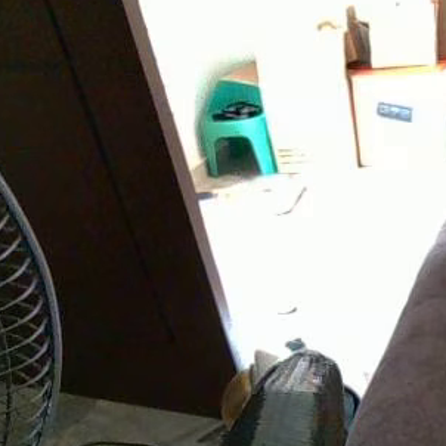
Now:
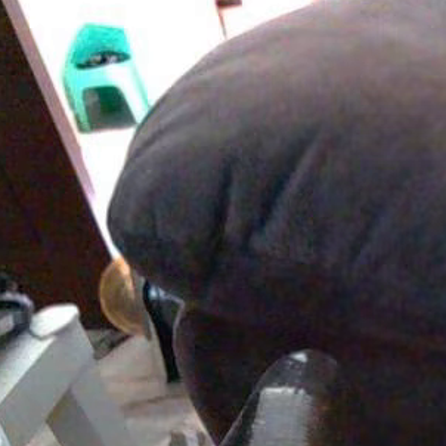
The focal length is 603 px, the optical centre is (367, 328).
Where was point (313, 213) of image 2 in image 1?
out of view
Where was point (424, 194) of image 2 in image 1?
out of view
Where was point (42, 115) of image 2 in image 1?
[190, 246]
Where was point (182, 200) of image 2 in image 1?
out of view
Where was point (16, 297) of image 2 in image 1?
out of view
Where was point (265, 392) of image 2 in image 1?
on the gripper
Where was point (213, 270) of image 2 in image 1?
out of view
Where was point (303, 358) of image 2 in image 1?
on the gripper
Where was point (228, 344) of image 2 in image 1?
out of view
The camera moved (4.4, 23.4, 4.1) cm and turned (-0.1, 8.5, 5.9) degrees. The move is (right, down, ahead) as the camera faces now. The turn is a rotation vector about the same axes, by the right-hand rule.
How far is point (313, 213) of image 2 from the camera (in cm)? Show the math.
In image 1: out of view, so can't triangulate
Depth ≈ 21.9 cm
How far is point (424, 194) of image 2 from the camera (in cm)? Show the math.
In image 1: out of view, so can't triangulate
Depth ≈ 21.7 cm
